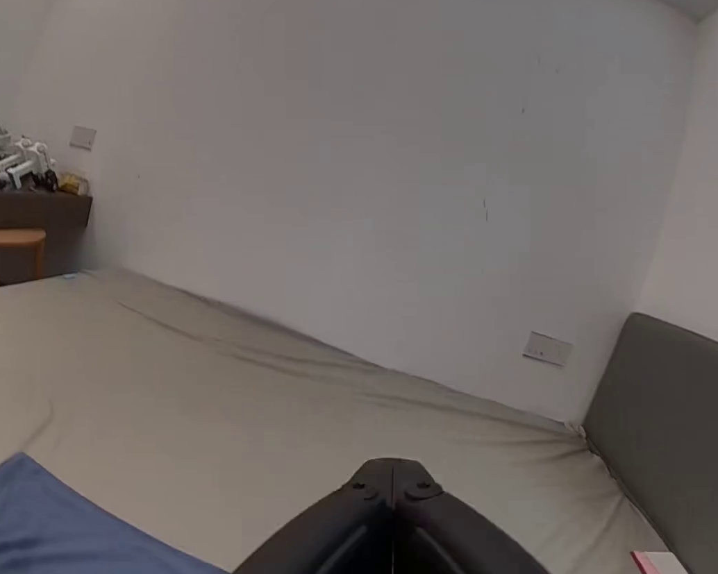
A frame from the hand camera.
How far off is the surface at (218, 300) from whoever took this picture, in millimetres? Close to 1485 mm.
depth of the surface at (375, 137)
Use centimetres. About 132.1 cm from the camera.
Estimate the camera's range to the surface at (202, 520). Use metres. It's roughly 0.508 m from the lens.
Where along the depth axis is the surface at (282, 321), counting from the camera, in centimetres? 145.3 cm.
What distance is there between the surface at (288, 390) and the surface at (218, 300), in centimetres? Roughly 62.6 cm.
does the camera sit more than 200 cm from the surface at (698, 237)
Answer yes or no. No
